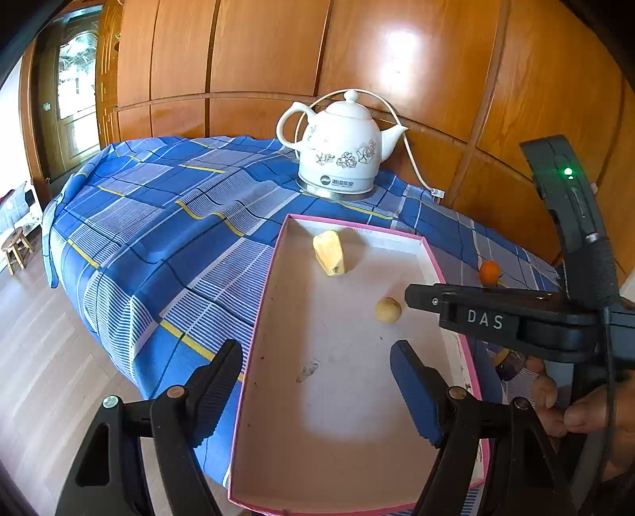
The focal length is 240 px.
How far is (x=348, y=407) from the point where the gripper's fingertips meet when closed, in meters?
0.082

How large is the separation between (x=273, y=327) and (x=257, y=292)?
1.81 inches

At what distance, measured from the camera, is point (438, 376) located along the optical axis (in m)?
0.081

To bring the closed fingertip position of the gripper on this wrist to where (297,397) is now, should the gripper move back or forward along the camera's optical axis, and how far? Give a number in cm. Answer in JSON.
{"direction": "forward", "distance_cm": 4.0}

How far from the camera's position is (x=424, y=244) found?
29.6cm

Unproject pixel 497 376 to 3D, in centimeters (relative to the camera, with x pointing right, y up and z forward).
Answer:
(18.4, -10.0, 18.0)

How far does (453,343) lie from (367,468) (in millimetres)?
142

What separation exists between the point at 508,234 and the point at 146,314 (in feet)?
2.397

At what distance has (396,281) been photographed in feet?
0.909

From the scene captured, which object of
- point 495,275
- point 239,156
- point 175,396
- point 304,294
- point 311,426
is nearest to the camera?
point 175,396

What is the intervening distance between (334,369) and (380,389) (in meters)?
0.043

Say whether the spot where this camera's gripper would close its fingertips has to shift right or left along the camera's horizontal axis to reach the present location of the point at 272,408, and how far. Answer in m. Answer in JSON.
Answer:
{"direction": "left", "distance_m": 0.032}

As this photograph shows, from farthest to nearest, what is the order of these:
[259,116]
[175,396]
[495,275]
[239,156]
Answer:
[259,116]
[239,156]
[495,275]
[175,396]

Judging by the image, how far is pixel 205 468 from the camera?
0.431 ft

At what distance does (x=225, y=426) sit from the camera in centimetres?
14.7

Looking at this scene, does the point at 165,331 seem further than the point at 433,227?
No

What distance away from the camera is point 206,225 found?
0.282 m

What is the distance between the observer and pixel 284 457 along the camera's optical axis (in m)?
0.136

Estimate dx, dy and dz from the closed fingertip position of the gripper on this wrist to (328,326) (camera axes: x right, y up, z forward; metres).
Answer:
(0.012, -0.011, 0.091)

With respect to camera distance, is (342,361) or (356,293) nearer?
(342,361)

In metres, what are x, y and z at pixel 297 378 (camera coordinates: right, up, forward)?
(-0.015, -0.081, 0.183)

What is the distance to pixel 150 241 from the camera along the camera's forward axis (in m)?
0.264

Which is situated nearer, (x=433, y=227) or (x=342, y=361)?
(x=342, y=361)

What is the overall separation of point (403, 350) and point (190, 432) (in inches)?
3.59

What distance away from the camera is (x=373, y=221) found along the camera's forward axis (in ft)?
1.214

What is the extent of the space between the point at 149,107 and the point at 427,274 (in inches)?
45.28

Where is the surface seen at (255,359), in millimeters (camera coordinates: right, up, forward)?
(-47, -64, 180)
